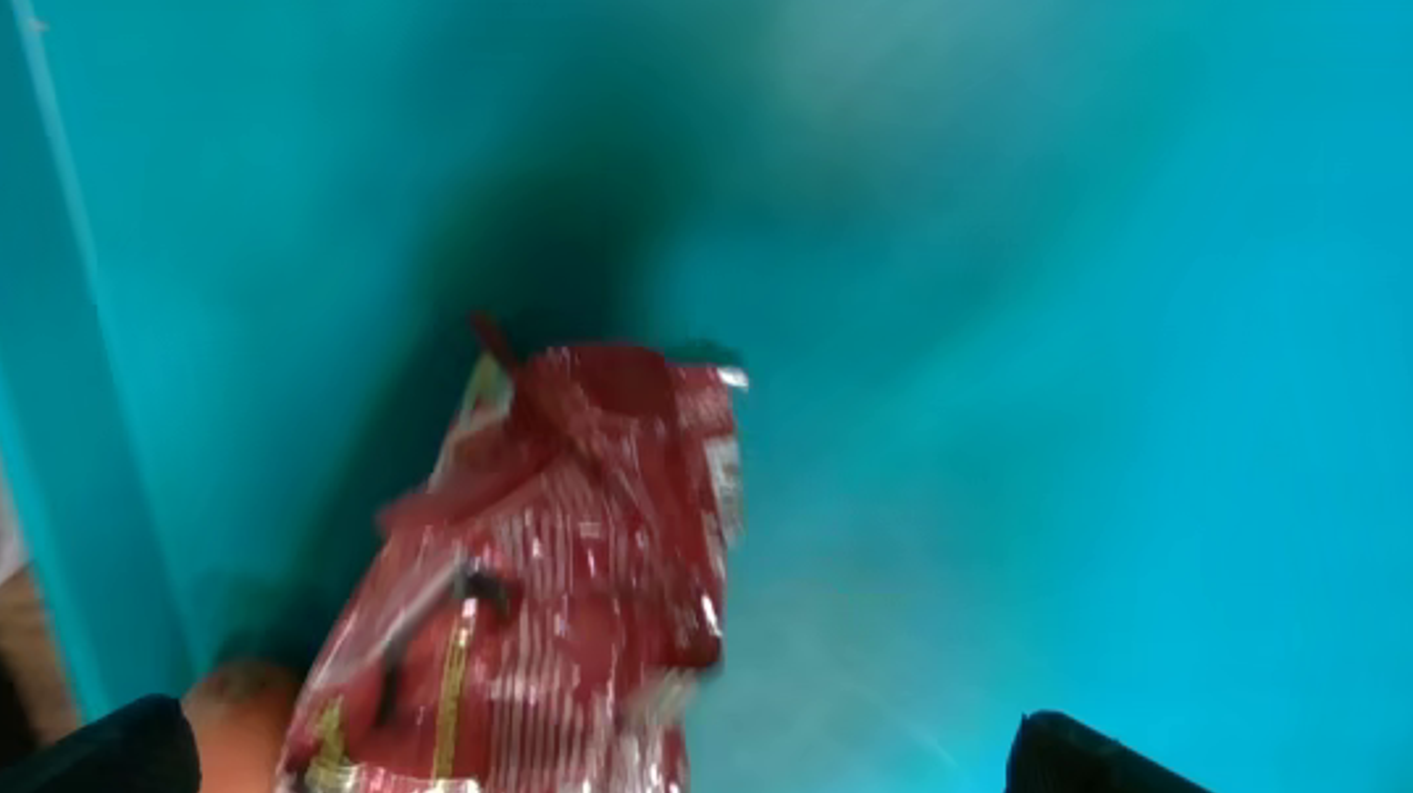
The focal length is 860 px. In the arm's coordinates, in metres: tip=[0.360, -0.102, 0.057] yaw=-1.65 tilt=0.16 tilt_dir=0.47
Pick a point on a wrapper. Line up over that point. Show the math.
Wrapper: pixel (481, 783)
Going straight down, the gripper lands at: (616, 600)
Error right in the image ≈ -0.022 m
Error up in the image ≈ -0.036 m
Image right, in the arm's axes = (cos(yaw), sin(yaw)) = (cos(-1.65), sin(-1.65)) = (-0.079, -0.997)
Image up, in the arm's axes = (-sin(yaw), cos(yaw)) = (0.997, -0.079)
Move = error right × image right + error up × image up = -0.022 × (-0.079, -0.997) + (-0.036) × (0.997, -0.079) = (-0.034, 0.025) m
New position = tip + move = (0.360, -0.102) + (-0.034, 0.025) = (0.326, -0.077) m
Length of the move = √((-0.034)² + 0.025²) = 0.042 m
Lined up already (within 0.02 m)? 0.042 ≥ 0.02, so no
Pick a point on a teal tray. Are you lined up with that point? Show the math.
Teal tray: pixel (1030, 200)
Going straight down, the gripper lands at: (616, 600)
Error right in the image ≈ 0.060 m
Error up in the image ≈ 0.057 m
Image right, in the arm's axes = (cos(yaw), sin(yaw)) = (cos(-1.65), sin(-1.65)) = (-0.079, -0.997)
Image up, in the arm's axes = (-sin(yaw), cos(yaw)) = (0.997, -0.079)
Move = error right × image right + error up × image up = 0.060 × (-0.079, -0.997) + 0.057 × (0.997, -0.079) = (0.052, -0.064) m
New position = tip + move = (0.360, -0.102) + (0.052, -0.064) = (0.412, -0.166) m
Length of the move = √(0.052² + (-0.064)²) = 0.082 m
Lined up (within 0.02 m)? 0.082 ≥ 0.02, so no
